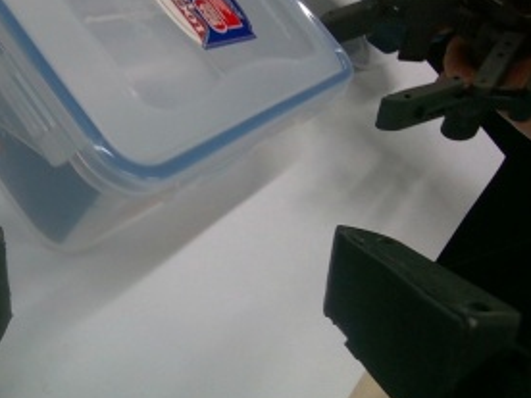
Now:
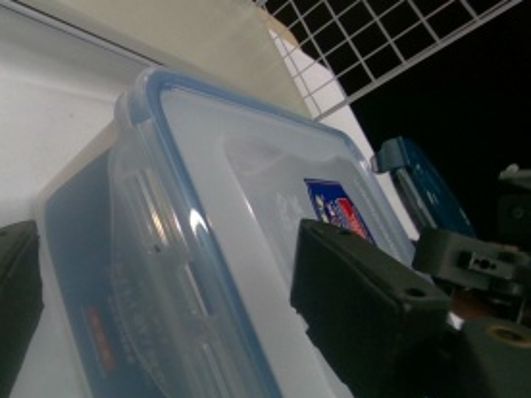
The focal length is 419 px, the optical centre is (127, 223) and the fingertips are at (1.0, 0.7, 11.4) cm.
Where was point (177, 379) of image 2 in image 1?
[17, 120]
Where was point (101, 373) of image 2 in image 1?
out of view
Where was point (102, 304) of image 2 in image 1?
out of view
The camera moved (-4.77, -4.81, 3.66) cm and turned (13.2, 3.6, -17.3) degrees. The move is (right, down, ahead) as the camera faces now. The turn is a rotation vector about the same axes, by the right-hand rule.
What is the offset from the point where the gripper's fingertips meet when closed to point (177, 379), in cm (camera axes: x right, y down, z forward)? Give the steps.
Match in image 1: (17, 120)
Lens distortion: small
With the camera's turn undone = (17, 120) rotated by (-13.2, -3.6, 17.3) degrees = (14, 185)
Shift in y = 185 - 379 = -194 px
Pixels from centre = 185 - 223 = -38 px
Depth = (focal length * move down - pixels from centre * move ahead) / shift = (419 * (-4.81) - (-38) * 3.66) / (-194) = (-2015.39 - (-139.08)) / (-194) = -1876.31 / (-194) = 9.7 cm
Right of the camera = (x - centre x) * depth / focal length = (177 - 127) * 9.7 / 419 = 1.2 cm
Down from the camera = (y - centre y) * depth / focal length = (379 - 223) * 9.7 / 419 = 3.6 cm
From the fingertips = (right, down, depth) - fingertips = (1.2, 3.6, 9.7) - (1.0, 0.7, 11.4) = (0.2, 2.9, -1.7) cm
Would closing now pinch that exact spot? no
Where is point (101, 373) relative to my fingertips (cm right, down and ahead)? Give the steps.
Match in image 1: out of view, so can't triangulate
Estimated depth ~ 12.5 cm
Right of the camera = (x - centre x) * depth / focal length = (101 - 127) * 12.5 / 419 = -0.8 cm
Down from the camera = (y - centre y) * depth / focal length = (373 - 223) * 12.5 / 419 = 4.5 cm
From the fingertips = (right, down, depth) - fingertips = (-0.8, 4.5, 12.5) - (1.0, 0.7, 11.4) = (-1.8, 3.8, 1.1) cm
Would closing now pinch that exact spot? no
